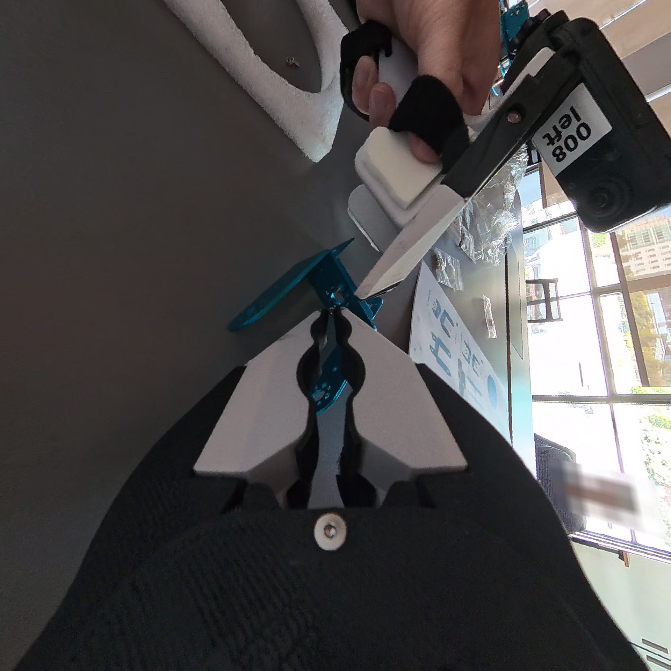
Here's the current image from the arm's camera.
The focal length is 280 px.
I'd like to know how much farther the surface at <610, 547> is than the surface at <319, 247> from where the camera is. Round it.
8 feet
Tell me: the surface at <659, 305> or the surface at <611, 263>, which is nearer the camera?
the surface at <659, 305>
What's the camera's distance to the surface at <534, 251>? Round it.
13 feet
